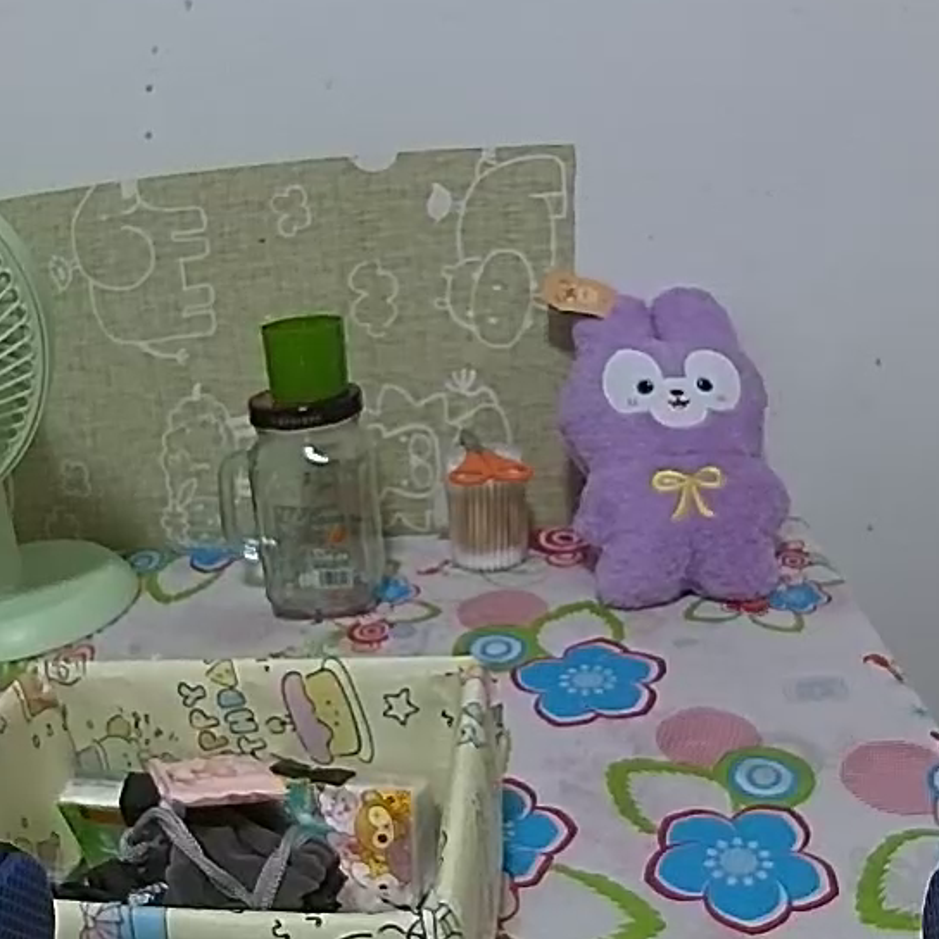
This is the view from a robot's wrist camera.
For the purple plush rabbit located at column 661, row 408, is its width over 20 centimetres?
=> Nope
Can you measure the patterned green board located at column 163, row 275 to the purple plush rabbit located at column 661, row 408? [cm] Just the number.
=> 37
